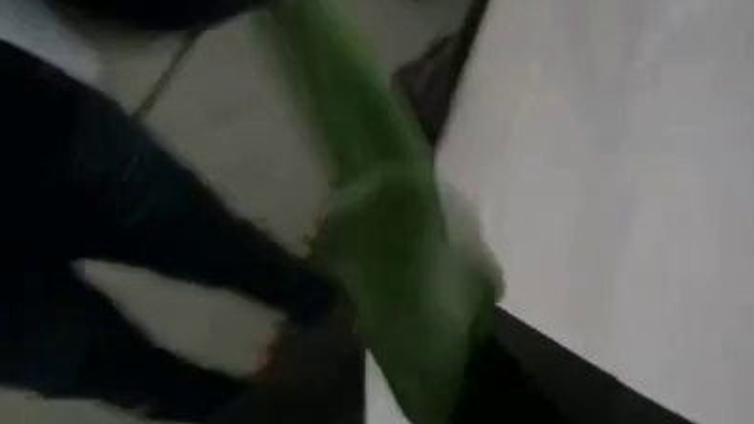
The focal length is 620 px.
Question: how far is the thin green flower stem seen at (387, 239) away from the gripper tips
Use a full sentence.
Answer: Measured at the fingertips, my distance to the thin green flower stem seen at (387, 239) is 3.0 cm.

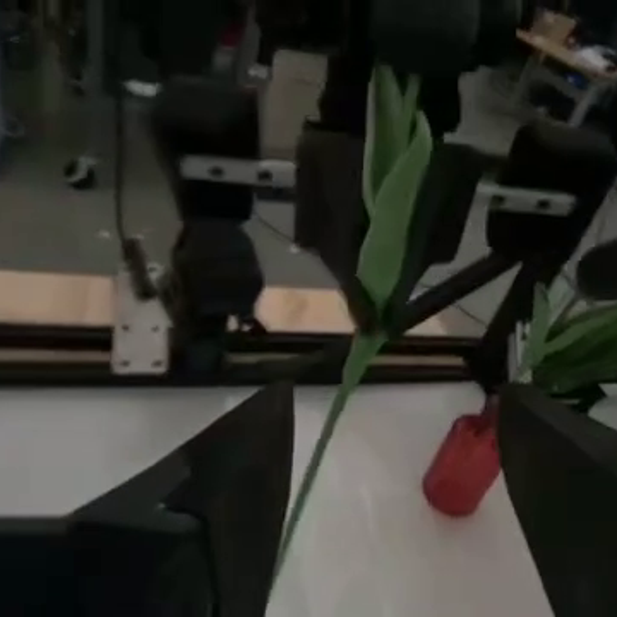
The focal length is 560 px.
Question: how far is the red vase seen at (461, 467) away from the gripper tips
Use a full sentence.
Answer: Measured at the fingertips, my distance to the red vase seen at (461, 467) is 42.8 cm.

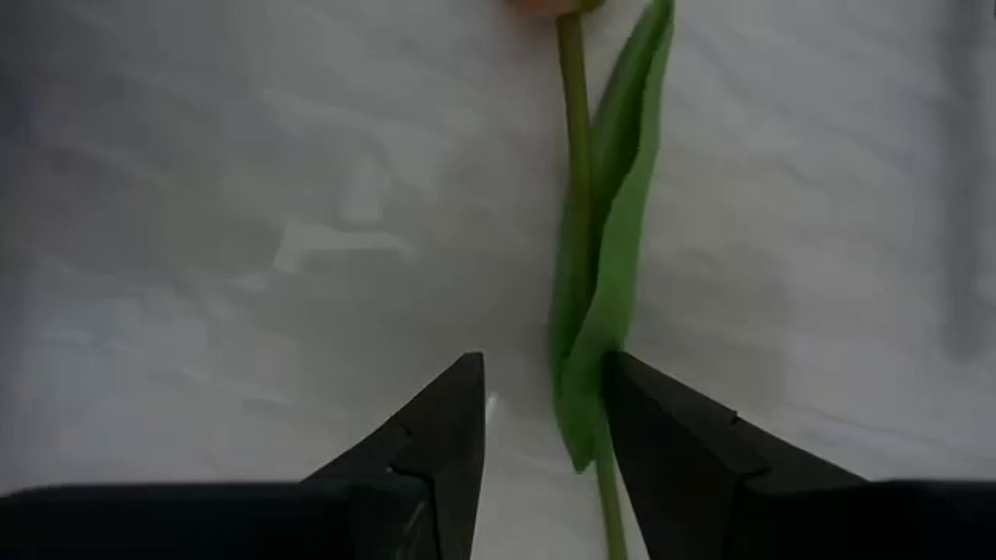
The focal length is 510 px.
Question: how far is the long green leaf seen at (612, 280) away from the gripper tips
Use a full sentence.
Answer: Measured at the fingertips, my distance to the long green leaf seen at (612, 280) is 2.4 cm.

